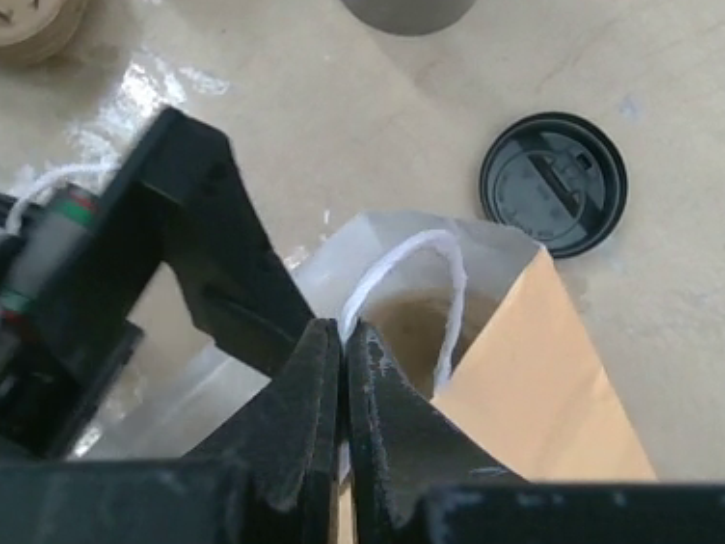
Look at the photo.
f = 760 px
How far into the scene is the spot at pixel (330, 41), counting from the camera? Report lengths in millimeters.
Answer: 494 millimeters
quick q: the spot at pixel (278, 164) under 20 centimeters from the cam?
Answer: no
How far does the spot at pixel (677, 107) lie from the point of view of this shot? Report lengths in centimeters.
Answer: 50.8 centimeters
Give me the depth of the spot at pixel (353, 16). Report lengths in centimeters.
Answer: 49.8 centimeters
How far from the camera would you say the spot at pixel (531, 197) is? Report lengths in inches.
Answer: 19.1 inches
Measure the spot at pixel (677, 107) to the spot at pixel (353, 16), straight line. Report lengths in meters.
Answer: 0.226 meters
